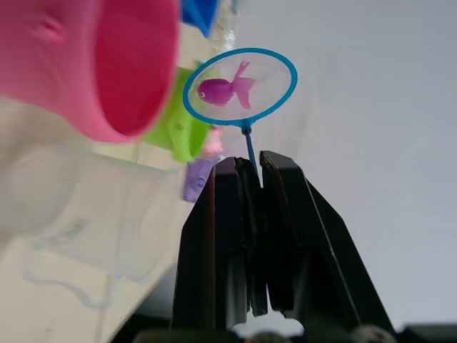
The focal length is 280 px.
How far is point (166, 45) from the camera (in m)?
0.21
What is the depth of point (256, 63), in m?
0.19
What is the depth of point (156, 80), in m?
0.21
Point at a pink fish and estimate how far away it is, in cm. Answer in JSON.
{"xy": [216, 92], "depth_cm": 19.2}
